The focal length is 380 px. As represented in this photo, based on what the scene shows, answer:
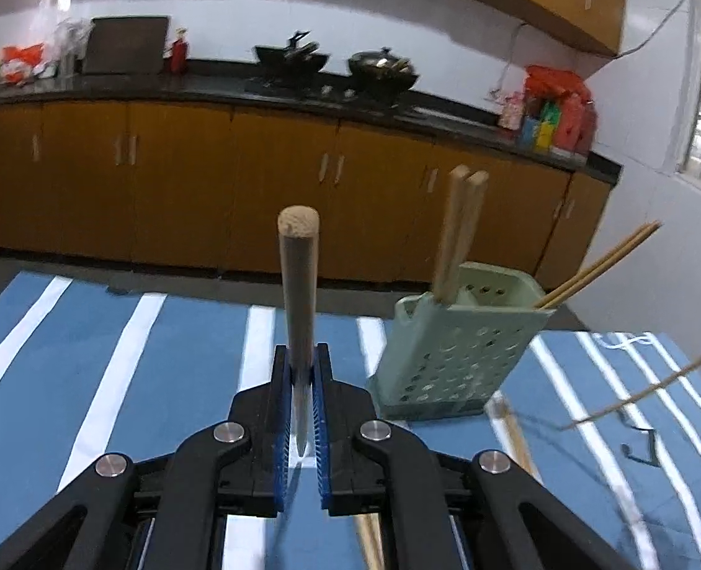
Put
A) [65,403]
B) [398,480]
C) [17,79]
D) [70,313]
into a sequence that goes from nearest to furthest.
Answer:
1. [398,480]
2. [65,403]
3. [70,313]
4. [17,79]

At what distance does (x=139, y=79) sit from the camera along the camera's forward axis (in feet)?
4.097

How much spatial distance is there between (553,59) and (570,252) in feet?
3.834

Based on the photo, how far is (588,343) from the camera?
0.558m

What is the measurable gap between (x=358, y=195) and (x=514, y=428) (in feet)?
3.935

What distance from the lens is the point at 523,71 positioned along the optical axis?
181.8cm

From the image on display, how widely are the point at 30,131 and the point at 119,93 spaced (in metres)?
0.417

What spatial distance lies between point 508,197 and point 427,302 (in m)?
1.528

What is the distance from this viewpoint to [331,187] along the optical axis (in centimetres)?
141.1

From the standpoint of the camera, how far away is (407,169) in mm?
1431

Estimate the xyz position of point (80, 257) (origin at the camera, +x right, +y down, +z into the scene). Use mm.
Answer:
(-1188, -107, 1388)

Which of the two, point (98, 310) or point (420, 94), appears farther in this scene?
point (420, 94)

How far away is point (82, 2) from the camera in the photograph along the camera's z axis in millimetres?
1129

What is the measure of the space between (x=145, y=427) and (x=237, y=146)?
116.6cm

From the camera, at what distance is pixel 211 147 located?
122.0 cm

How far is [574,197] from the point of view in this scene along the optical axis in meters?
1.676

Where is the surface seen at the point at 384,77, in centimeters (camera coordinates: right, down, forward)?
(15.9, -84.1, 140.3)

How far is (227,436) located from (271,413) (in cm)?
1.4

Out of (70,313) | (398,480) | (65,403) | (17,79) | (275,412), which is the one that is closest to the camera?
(398,480)

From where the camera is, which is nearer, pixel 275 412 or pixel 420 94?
pixel 275 412

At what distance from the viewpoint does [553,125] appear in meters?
1.784

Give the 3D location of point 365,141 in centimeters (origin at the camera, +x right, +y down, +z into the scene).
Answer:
(6.2, -52.0, 133.7)

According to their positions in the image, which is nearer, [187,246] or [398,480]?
[398,480]
